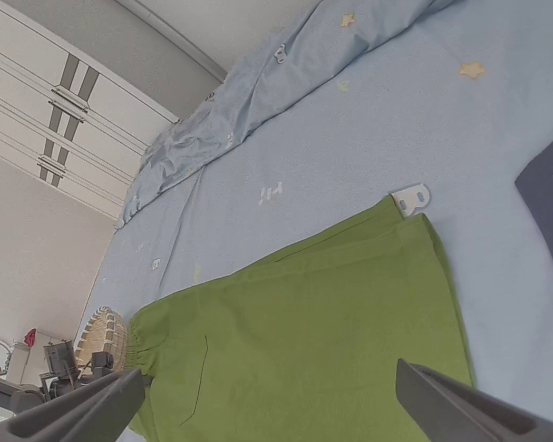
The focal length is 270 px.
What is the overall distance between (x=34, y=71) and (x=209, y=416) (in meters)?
1.778

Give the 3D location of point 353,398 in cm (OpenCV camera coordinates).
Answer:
(6.5, 14.4, 19.4)

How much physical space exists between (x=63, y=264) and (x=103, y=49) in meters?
2.225

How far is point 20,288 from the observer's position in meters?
2.076

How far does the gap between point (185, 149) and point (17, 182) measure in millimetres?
2381

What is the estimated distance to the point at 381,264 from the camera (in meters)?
0.245

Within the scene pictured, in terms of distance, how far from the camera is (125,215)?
3.881ft

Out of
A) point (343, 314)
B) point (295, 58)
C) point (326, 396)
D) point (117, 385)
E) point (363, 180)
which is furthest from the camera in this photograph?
point (295, 58)

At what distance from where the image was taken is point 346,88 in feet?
1.459

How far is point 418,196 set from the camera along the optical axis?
0.853ft

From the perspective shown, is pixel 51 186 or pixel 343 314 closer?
pixel 343 314

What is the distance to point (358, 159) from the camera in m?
0.345

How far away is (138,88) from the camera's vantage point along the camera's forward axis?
1.179m

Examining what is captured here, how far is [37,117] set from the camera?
1320 millimetres

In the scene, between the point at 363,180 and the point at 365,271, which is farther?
the point at 363,180

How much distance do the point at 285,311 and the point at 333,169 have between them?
0.198 metres

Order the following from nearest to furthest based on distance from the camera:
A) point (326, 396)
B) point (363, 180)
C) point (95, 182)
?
point (326, 396), point (363, 180), point (95, 182)

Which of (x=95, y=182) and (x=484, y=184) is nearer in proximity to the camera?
(x=484, y=184)

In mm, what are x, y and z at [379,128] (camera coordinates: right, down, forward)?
(137, -122, 344)

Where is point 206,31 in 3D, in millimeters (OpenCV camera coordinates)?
(-391, -1104, 1382)

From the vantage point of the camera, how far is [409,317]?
0.204m

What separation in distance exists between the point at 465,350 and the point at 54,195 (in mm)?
3002

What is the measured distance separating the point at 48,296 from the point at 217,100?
2902 mm
